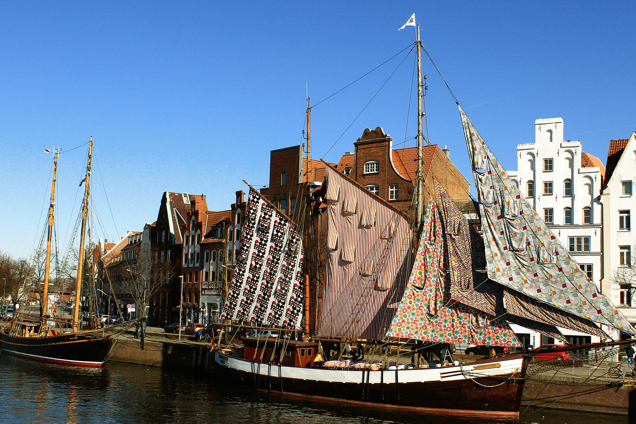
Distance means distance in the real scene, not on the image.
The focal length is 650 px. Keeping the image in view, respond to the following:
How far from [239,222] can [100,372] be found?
2856 cm

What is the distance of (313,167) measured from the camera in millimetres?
65289

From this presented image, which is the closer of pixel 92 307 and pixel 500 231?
pixel 500 231

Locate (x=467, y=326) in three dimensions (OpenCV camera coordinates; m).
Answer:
(7.47, 5.74, 32.83)

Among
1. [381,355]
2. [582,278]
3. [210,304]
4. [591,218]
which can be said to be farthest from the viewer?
[210,304]

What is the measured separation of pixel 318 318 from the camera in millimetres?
40340

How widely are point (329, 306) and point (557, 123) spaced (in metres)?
27.2

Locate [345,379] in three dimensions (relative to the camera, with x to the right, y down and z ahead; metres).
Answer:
(1.41, 8.76, 34.10)

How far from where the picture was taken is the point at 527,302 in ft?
101

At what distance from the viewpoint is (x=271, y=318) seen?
4110 cm

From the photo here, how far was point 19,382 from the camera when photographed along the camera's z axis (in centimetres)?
3958

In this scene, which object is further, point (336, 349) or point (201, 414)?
point (336, 349)

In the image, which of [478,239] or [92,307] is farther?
[92,307]

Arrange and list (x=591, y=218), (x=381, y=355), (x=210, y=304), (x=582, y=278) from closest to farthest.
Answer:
(x=582, y=278), (x=381, y=355), (x=591, y=218), (x=210, y=304)

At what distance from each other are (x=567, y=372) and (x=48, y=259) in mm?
44013

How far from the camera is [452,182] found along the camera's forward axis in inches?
2602

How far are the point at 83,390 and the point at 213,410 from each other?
32.8 ft

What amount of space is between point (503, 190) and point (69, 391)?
86.3 feet

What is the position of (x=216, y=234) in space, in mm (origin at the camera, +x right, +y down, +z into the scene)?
(-12266, 2739, 78190)

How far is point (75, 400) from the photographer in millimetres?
33543

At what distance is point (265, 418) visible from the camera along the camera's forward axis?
99.4 ft

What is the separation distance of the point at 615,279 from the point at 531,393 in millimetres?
18331

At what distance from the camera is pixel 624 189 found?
51.1 m
